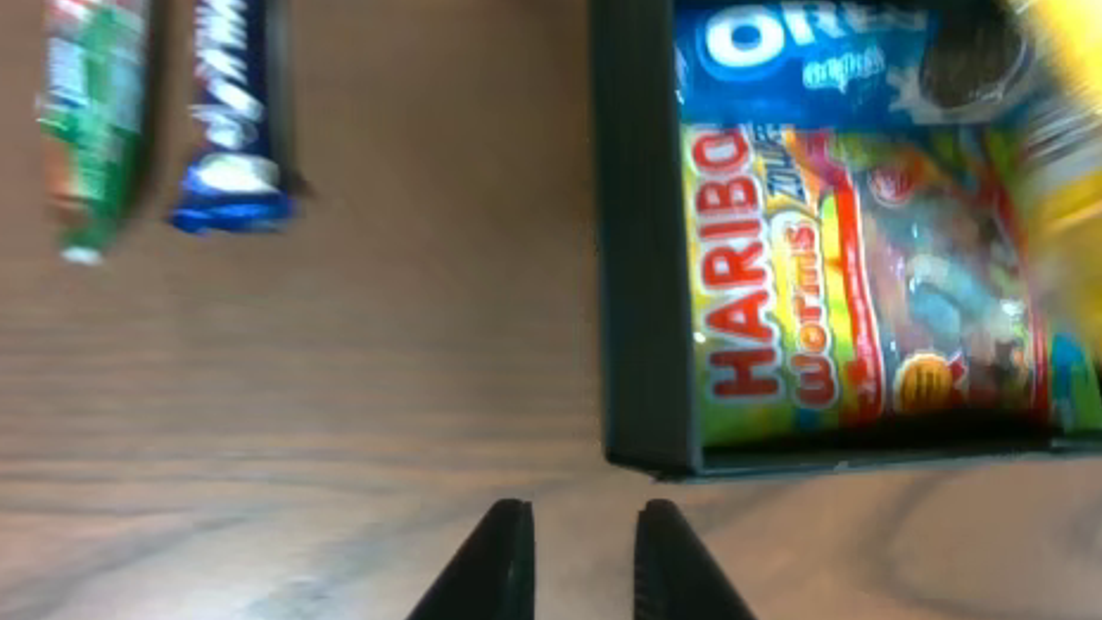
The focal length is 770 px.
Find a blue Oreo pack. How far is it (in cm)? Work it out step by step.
Location: (839, 65)
Opposite edges: (856, 127), (861, 6)
Apparent size = √((861 − 856)² + (127 − 6)²) = 121 px
True size ≈ 4.4 cm
Depth = focal length × true size ÷ apparent size = 770 × 4.4 ÷ 121 = 28.0 cm
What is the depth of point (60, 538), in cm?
23.8
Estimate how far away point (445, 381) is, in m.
0.272
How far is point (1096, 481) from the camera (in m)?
0.323
